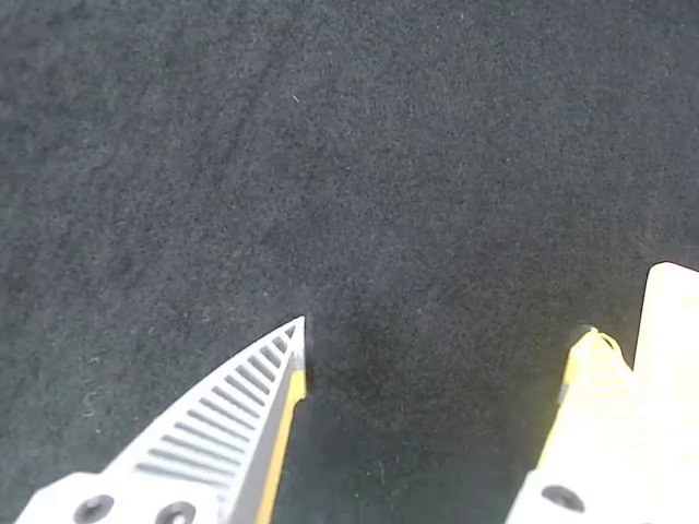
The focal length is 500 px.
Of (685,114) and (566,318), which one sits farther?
(685,114)

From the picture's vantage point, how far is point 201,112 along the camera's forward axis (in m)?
0.172

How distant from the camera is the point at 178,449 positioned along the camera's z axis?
0.086m

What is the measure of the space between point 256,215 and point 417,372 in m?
0.075

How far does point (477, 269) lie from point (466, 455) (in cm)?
6.2

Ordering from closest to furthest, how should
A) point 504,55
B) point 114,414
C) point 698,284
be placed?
point 114,414 < point 698,284 < point 504,55

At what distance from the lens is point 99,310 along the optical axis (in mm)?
153

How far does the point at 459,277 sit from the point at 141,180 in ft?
0.367

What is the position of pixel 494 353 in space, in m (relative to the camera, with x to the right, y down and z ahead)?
(0.053, 0.033, 0.169)

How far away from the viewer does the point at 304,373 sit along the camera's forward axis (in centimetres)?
11.7

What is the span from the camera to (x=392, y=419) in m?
0.159

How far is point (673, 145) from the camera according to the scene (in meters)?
0.198

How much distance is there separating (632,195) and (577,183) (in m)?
0.023

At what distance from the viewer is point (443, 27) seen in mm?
195

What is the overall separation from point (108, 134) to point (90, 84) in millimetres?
19

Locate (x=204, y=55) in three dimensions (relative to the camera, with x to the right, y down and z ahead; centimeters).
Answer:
(-4.7, -7.1, 17.7)

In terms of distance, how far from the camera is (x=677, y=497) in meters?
0.076

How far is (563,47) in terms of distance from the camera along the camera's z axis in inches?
7.90

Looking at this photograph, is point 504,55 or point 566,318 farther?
point 504,55

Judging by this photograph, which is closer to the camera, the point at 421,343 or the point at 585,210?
the point at 421,343

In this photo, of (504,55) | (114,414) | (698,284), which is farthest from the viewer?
(504,55)

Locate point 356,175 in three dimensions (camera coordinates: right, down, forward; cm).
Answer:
(0.7, -2.9, 17.5)

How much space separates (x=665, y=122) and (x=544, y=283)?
3.51 inches
